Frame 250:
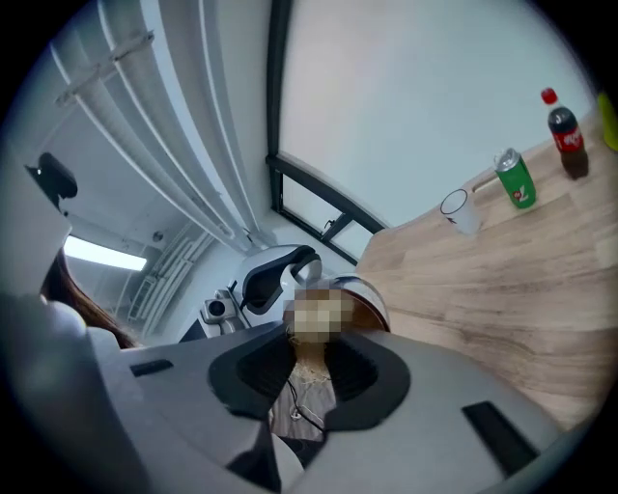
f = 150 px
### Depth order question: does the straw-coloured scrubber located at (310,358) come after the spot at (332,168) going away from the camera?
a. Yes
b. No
b

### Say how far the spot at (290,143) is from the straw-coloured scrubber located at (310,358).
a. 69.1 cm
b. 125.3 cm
b

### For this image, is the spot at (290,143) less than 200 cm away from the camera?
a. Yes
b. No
a

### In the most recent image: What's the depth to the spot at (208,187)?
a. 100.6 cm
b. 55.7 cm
a

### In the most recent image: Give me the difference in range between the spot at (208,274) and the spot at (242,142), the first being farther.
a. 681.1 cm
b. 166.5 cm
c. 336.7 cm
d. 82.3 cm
b

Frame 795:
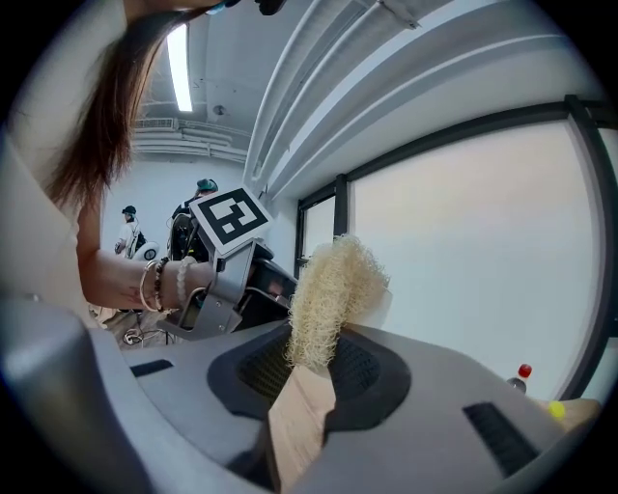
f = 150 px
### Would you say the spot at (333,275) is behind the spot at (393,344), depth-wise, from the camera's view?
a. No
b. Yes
b

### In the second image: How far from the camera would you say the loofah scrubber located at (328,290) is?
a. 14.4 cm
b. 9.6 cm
b

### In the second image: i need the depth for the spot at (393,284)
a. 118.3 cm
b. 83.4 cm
b

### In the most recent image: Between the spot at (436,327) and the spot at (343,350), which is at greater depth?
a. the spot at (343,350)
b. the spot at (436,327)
b

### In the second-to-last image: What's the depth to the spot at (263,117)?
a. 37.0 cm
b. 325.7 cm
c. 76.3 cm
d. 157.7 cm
c

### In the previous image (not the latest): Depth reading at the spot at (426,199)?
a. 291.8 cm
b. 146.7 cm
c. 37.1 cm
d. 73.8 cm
d

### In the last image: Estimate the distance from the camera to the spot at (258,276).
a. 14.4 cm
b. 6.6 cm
a

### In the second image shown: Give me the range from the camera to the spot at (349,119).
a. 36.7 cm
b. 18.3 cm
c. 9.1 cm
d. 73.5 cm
d

